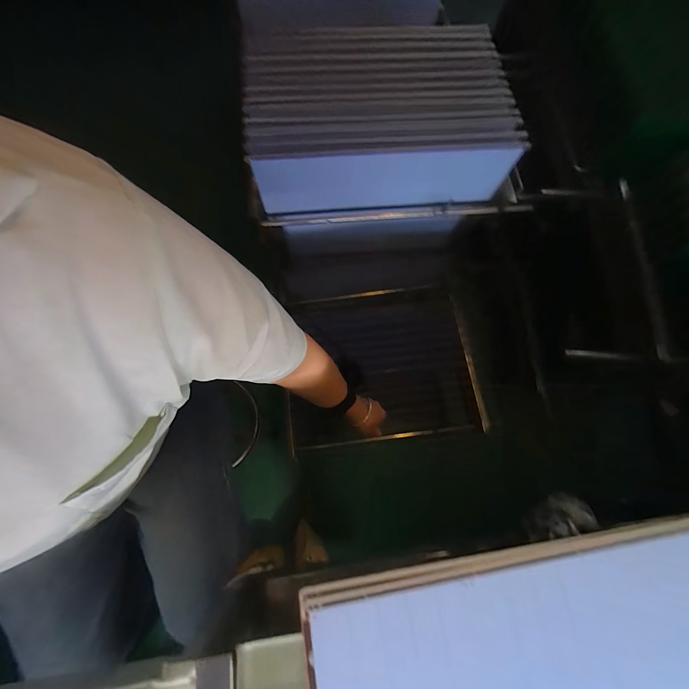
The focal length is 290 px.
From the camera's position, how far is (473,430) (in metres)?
0.823

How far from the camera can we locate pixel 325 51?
1.926 feet

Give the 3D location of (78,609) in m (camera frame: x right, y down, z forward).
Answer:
(-0.371, 0.370, 0.408)

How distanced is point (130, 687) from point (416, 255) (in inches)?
37.01

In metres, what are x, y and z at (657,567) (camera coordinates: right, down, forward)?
(0.687, 0.489, 0.642)

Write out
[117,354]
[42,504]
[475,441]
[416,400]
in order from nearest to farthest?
[117,354]
[42,504]
[416,400]
[475,441]

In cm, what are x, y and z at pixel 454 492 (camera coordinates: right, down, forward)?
(31.0, 41.6, 82.3)

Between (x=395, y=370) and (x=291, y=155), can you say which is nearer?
(x=291, y=155)

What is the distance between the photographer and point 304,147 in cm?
52.4

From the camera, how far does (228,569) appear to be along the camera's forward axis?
40.5cm

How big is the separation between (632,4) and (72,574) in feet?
4.142

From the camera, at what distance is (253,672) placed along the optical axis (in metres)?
0.244

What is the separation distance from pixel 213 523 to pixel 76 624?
22.1 centimetres

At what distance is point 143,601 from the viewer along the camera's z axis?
43.3cm

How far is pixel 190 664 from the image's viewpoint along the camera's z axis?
0.250 m

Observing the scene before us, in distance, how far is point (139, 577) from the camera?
1.466 ft

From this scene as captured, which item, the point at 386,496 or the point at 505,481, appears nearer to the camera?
the point at 505,481

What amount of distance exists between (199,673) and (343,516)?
2.247ft

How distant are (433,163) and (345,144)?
0.562ft

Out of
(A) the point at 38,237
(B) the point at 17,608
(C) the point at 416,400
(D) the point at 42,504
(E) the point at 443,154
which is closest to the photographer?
(A) the point at 38,237

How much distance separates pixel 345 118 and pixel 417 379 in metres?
0.587

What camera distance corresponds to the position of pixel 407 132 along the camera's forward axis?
1.802 ft

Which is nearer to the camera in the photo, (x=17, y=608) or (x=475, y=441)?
(x=17, y=608)
